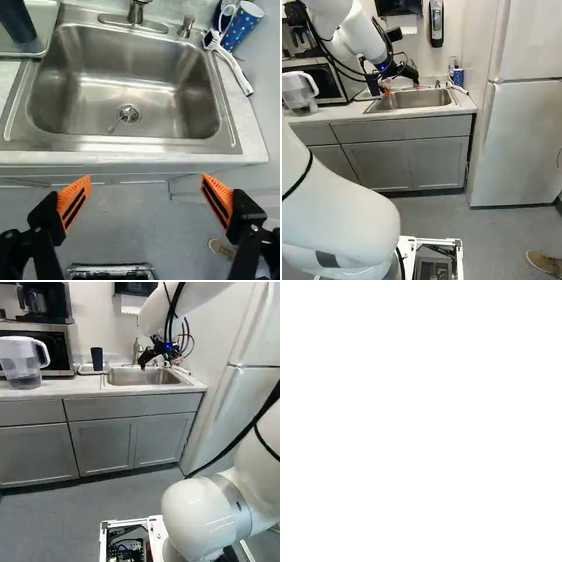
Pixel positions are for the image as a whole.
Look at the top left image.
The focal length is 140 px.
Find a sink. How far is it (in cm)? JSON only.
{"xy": [128, 75], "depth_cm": 63.9}
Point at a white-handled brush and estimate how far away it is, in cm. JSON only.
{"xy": [235, 70], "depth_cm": 50.5}
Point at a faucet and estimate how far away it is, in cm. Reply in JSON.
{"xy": [136, 11], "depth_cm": 45.2}
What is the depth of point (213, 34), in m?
0.496
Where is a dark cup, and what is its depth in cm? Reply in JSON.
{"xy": [13, 20], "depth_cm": 33.2}
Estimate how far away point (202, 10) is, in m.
0.536
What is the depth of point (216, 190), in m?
0.142
